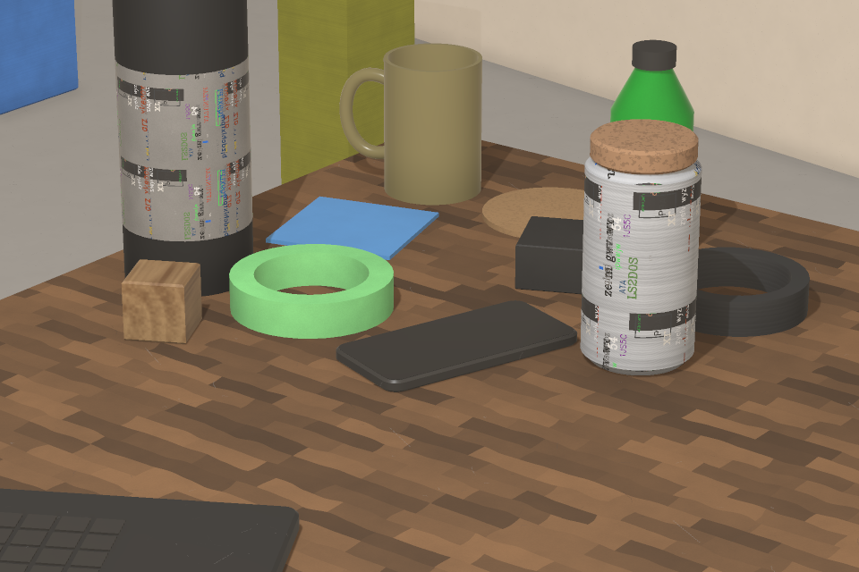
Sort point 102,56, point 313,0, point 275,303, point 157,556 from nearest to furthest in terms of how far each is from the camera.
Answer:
point 157,556 → point 275,303 → point 313,0 → point 102,56

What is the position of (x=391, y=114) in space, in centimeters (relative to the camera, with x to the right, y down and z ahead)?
(-2.8, -12.5, 189.6)

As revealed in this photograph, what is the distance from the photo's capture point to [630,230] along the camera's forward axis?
1.58m

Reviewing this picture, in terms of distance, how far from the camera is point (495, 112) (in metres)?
4.95

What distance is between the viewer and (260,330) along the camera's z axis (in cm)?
168.1

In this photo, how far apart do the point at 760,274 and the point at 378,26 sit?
185.8 cm

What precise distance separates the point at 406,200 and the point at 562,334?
288 millimetres

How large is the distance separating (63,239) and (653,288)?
2.82 meters

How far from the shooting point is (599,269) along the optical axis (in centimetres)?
159.8

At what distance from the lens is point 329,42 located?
3.52m

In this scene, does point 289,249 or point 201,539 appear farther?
point 289,249

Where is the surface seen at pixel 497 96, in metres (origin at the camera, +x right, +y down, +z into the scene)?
(0.131, -0.366, 5.037)

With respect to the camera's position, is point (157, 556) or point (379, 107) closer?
point (157, 556)

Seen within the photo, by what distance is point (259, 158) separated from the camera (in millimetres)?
4695

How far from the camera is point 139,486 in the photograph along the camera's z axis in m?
1.47

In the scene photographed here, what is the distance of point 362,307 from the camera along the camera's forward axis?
66.04 inches

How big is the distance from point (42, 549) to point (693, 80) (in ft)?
11.73
